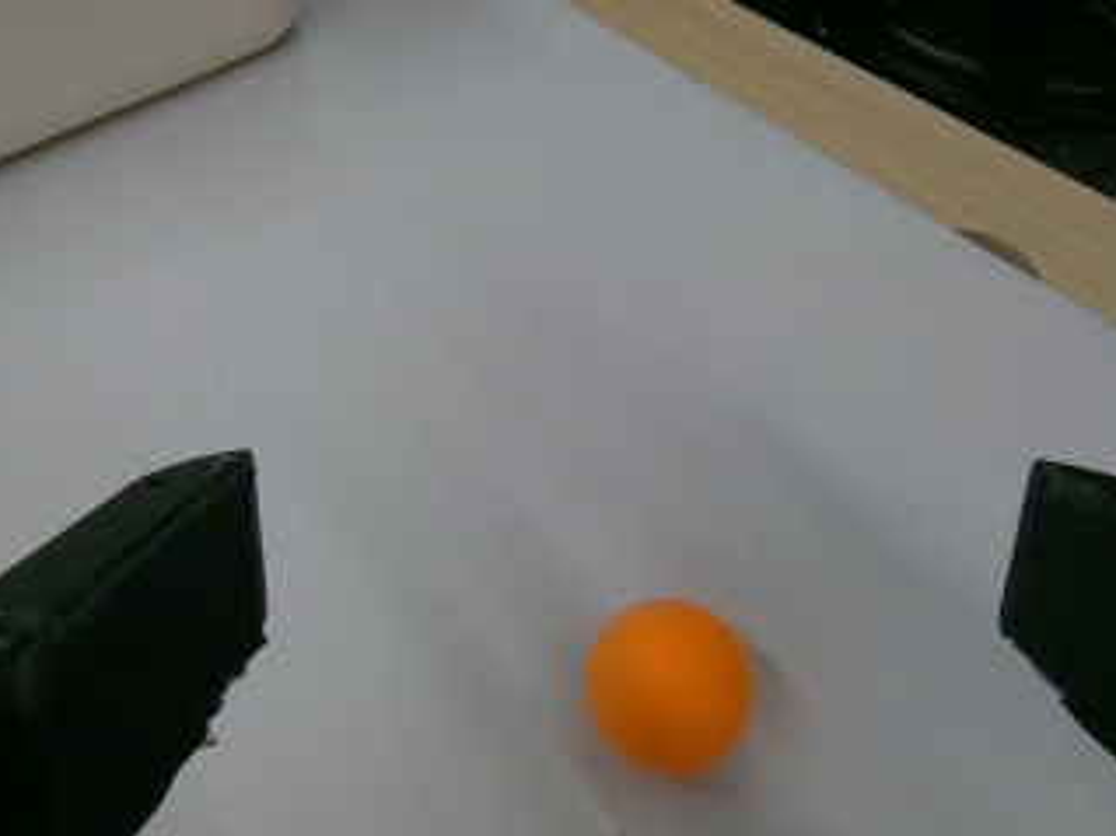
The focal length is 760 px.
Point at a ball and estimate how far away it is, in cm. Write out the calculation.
Pixel: (669, 683)
Endpoints: (669, 599), (669, 774)
Size in pixels = 774 − 599 = 175 px
Physical size ≈ 3.8 cm
Distance from the camera = focal length × physical size / size in pixels = 760 × 3.8 / 175 = 16.5 cm
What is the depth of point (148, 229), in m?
0.290
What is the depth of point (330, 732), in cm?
19.1
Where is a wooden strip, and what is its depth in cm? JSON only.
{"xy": [949, 173], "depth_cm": 34.6}
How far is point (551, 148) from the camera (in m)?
0.316
